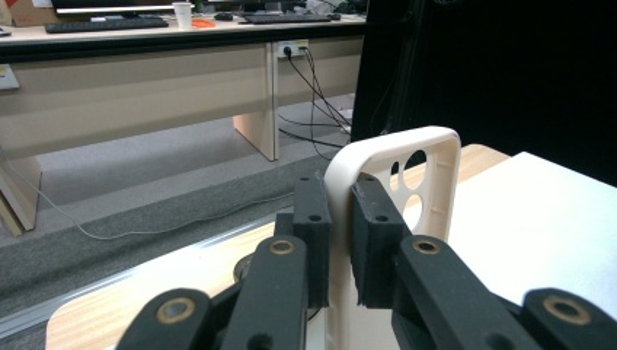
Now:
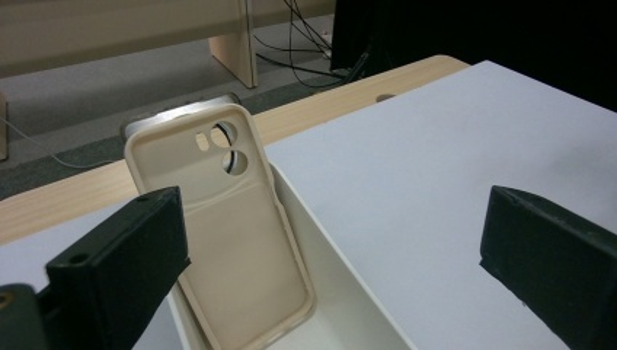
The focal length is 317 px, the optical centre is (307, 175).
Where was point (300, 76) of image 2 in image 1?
[320, 149]
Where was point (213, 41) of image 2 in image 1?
[237, 117]
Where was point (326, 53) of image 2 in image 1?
[344, 127]
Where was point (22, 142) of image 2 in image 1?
[50, 211]
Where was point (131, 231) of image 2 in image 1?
on the gripper
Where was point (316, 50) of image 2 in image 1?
[334, 124]
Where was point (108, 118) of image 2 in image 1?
[134, 189]
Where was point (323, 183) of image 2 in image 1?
hidden
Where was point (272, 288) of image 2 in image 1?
out of view
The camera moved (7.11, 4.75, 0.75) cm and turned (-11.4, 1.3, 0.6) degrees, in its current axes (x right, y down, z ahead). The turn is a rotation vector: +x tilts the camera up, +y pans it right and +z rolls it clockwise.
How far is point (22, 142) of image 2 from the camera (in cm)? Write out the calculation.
Match in image 1: (50, 211)
Lens distortion: small
Corrected for the turn = (50, 211) rotated by (11.4, -1.3, -0.6) degrees = (39, 151)
Disparity in x = 39 − 22 = 17 px
Pixels from centre = 39 − 307 = -268 px
Depth = (focal length × move right − pixels from centre × move ahead) / disparity = (317 × 7.11 − (-268) × 0.75) / 17 = (2253.87 − (-201)) / 17 = 2454.87 / 17 = 144.4 cm
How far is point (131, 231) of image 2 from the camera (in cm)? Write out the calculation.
Match in image 1: it moves with the camera, so can't triangulate
Depth by eye ≈ 6.7 cm
